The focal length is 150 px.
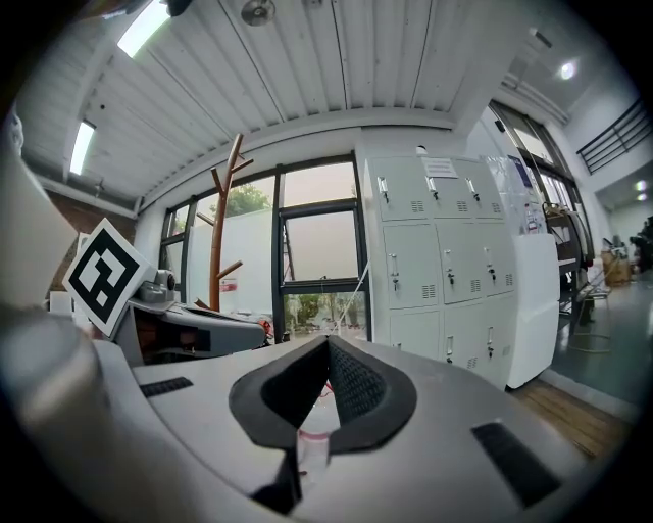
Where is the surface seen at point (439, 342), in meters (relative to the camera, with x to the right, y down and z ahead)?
(0.568, 0.427, 0.628)

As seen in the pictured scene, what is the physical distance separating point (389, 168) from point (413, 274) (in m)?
0.621

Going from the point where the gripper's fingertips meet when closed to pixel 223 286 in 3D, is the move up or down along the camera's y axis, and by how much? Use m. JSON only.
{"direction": "down", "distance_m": 0.159}

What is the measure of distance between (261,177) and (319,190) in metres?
0.848

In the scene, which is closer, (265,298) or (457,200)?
(457,200)

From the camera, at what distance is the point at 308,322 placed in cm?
154.8

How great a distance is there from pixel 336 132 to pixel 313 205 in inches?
33.82

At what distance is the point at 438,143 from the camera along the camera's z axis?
1.210 meters

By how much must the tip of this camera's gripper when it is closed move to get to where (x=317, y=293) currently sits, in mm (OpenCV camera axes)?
(-91, 289, 1384)

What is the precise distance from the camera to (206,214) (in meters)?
2.001

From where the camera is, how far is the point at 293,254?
5.575 ft

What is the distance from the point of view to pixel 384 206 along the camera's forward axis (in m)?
0.772

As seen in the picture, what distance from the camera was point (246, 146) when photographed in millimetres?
1468

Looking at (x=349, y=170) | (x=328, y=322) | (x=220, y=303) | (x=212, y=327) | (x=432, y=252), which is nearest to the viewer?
(x=212, y=327)

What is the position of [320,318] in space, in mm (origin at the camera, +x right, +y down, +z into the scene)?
(-71, 613, 1534)

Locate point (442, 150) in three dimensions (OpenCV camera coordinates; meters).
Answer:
(1.201, -1.136, 1.195)

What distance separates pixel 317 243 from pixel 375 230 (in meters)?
0.939

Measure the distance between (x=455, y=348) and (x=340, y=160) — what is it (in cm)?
204.7

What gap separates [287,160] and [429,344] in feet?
7.343

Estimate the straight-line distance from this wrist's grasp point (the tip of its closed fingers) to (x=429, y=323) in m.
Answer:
0.795

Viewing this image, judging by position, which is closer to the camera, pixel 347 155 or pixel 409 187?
pixel 409 187

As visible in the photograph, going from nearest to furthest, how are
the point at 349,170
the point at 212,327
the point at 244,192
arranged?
the point at 212,327 < the point at 349,170 < the point at 244,192

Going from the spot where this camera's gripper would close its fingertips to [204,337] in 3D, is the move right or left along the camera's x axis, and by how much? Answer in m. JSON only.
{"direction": "left", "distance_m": 0.098}

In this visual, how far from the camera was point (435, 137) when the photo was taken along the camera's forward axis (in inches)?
48.13

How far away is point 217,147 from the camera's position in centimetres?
154.0

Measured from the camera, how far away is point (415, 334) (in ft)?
2.163
